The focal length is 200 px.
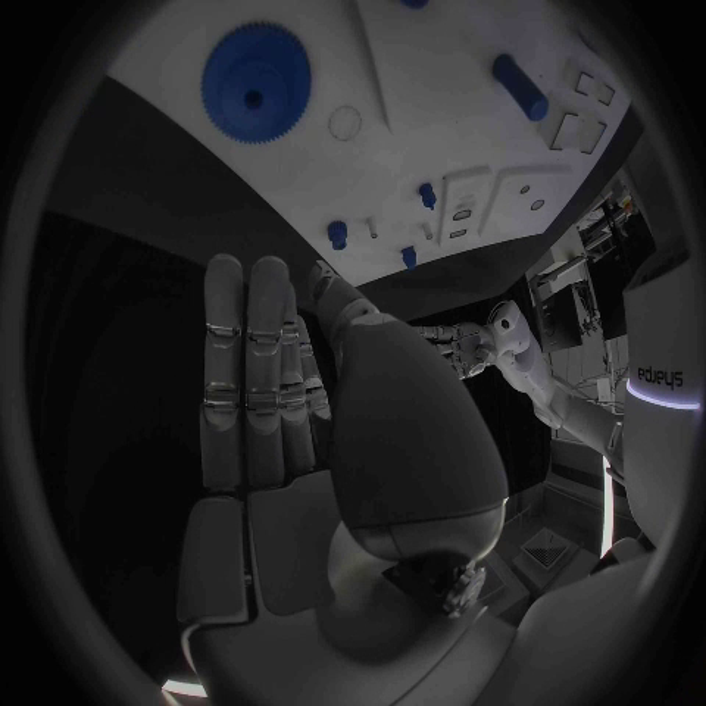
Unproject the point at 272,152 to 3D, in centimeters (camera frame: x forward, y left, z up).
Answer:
(11.1, 5.6, 11.8)

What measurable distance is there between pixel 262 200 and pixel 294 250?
0.08 meters

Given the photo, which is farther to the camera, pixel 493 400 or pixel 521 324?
pixel 493 400

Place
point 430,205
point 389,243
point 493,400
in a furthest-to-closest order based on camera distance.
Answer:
point 493,400, point 389,243, point 430,205

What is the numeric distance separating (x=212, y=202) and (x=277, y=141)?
77mm

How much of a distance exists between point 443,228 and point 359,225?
0.11 meters

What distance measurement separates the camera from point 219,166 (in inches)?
4.24

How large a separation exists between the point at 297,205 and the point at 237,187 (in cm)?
5.8

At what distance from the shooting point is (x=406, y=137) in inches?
4.59

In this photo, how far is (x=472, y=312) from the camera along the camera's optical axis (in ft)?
3.83

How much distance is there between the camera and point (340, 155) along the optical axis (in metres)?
0.13

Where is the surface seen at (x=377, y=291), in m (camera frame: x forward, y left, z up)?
(0.403, -0.061, 0.100)

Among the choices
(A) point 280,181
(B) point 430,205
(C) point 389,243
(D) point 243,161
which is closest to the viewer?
(D) point 243,161

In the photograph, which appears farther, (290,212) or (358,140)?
(290,212)

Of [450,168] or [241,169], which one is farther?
[450,168]

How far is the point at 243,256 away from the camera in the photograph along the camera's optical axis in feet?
0.70

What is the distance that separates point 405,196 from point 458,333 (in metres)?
0.25

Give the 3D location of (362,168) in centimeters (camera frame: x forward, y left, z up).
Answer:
(14.2, -1.2, 12.6)

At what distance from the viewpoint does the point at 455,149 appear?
4.89 inches

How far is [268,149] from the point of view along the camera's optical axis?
0.11 m

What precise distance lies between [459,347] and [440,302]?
0.26 meters

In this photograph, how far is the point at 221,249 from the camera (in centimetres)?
18.8

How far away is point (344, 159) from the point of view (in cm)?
13.2
